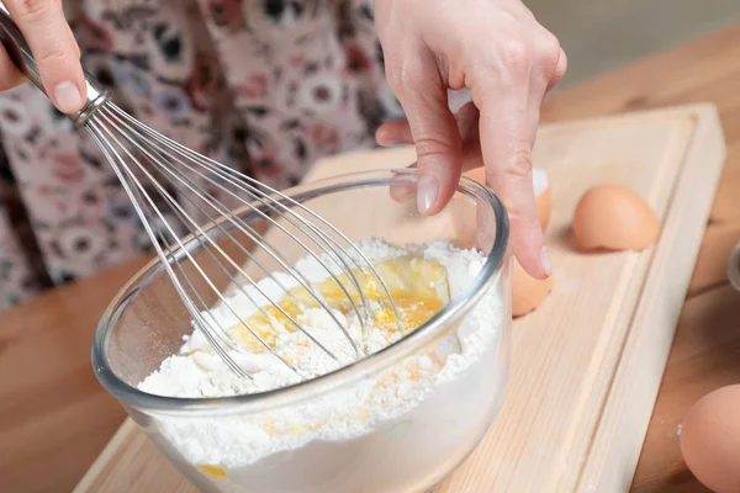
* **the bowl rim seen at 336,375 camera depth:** 46.1 cm
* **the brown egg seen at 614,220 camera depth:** 65.2 cm
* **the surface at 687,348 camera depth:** 59.8 cm
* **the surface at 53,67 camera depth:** 50.7 cm
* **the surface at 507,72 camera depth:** 55.5 cm
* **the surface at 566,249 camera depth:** 67.9 cm
